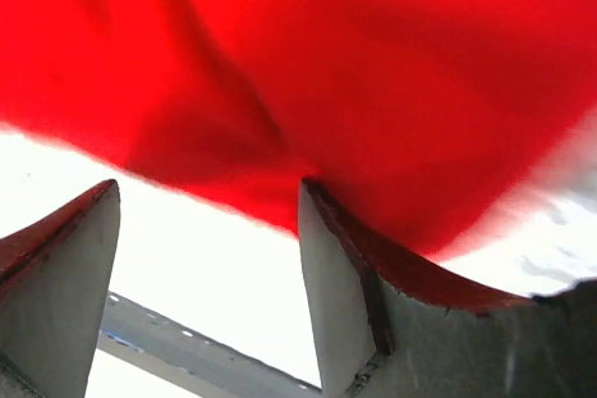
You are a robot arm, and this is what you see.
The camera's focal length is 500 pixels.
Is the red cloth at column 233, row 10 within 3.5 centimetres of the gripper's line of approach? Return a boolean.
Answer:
False
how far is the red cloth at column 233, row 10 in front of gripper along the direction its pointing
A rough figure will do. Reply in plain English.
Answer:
Estimated 2 centimetres.
